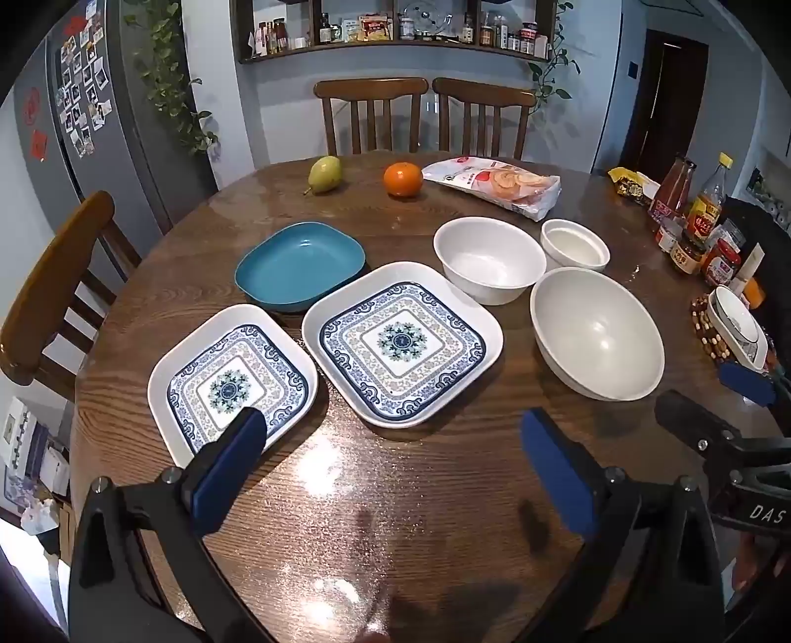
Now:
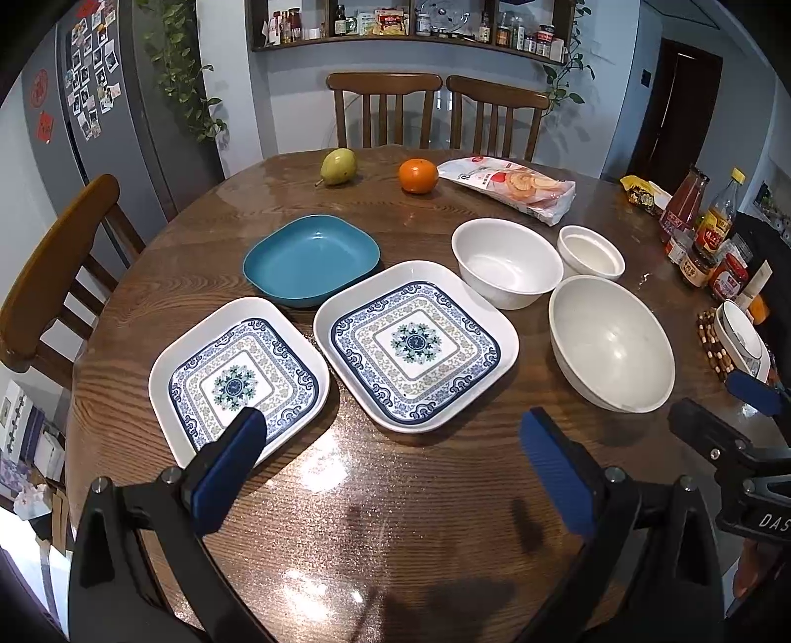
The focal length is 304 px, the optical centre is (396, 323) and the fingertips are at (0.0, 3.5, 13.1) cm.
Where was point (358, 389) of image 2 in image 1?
[346, 389]
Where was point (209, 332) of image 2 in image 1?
[204, 340]
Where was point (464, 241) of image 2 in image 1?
[446, 241]
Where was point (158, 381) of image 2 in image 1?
[156, 389]
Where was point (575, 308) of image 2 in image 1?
[558, 300]
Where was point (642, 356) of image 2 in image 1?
[630, 346]
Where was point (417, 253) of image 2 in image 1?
[403, 255]
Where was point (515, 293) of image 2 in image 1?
[499, 288]
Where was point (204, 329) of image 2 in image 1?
[199, 336]
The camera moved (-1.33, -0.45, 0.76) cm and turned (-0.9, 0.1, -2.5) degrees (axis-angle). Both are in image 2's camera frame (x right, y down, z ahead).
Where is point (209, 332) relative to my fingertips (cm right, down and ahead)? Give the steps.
Match in image 1: (204, 340)
Lens distortion: too large to triangulate
Depth ≈ 25.0 cm
Right of the camera ≈ -17.9 cm
Down from the camera ≈ 0.9 cm
Offset = (right, down, depth) - fingertips = (-17.9, 0.9, 25.0) - (0.0, 3.5, 13.1) = (-17.9, -2.6, 11.9) cm
Between the fingers? no
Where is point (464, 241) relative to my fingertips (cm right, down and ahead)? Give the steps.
Match in image 1: (446, 241)
Lens distortion: small
Corrected for the turn = (446, 241) rotated by (0.9, -0.1, 2.5) degrees = (449, 238)
Disparity in x = 449 - 464 = -15 px
Pixels from centre = 449 - 396 = 53 px
Depth = (focal length × move right - pixels from centre × move ahead) / disparity = (304 × (-1.33) - 53 × 0.76) / (-15) = (-404.32 - 40.28) / (-15) = -444.6 / (-15) = 29.6 cm
Right of the camera ≈ 6.9 cm
Down from the camera ≈ -8.3 cm
Offset = (right, down, depth) - fingertips = (6.9, -8.3, 29.6) - (0.0, 3.5, 13.1) = (6.9, -11.8, 16.5) cm
Between the fingers? no
